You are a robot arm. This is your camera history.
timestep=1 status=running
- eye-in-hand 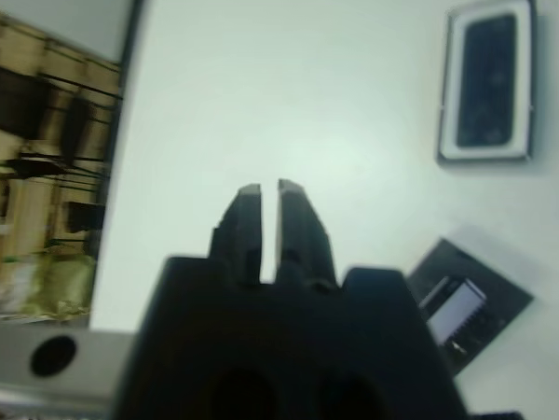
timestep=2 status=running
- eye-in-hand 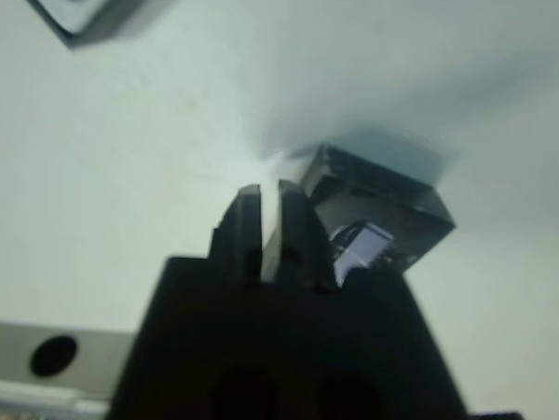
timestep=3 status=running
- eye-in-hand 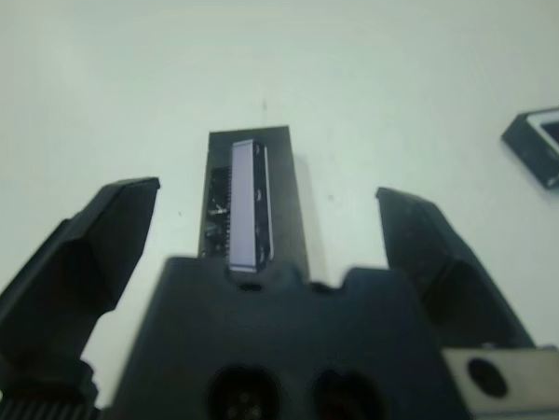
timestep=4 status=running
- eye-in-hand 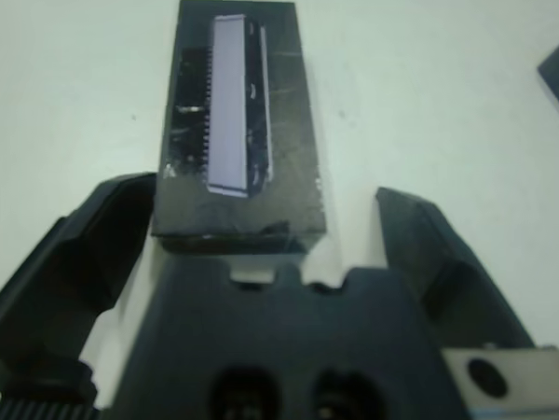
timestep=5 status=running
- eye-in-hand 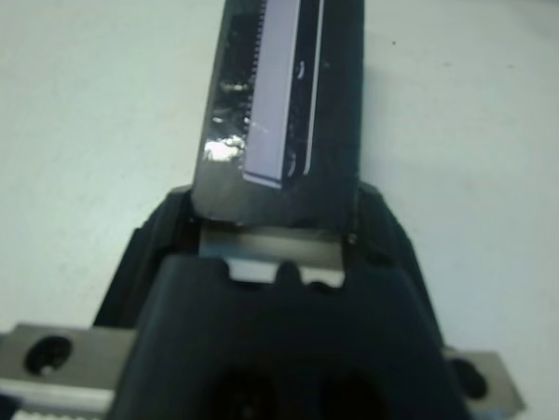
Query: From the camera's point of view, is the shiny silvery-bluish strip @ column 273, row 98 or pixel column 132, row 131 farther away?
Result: Pixel column 132, row 131
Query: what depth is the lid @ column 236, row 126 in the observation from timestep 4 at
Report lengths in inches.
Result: ~4.0 inches
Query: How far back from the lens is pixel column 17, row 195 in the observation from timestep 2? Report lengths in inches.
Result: ~6.4 inches
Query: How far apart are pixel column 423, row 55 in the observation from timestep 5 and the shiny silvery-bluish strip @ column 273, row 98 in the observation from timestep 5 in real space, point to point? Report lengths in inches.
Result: ~4.1 inches
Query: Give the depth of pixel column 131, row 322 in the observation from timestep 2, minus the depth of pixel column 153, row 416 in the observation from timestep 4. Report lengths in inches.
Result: 8.4 inches
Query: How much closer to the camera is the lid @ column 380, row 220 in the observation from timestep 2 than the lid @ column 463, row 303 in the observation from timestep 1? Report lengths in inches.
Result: 1.9 inches
